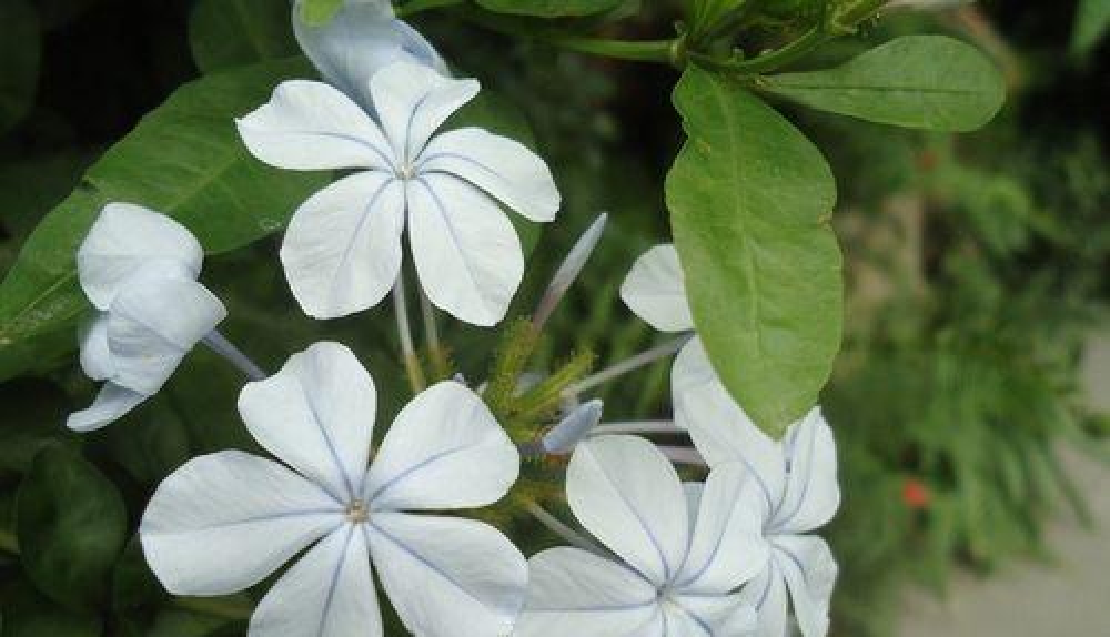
The white petal at 231,522 is roughly one centimetre across.
The camera sees the green leaf at 755,249 at a depth of nineteen centimetres.
The flower stem at 407,336 lies at roughly twenty centimetres from the camera.
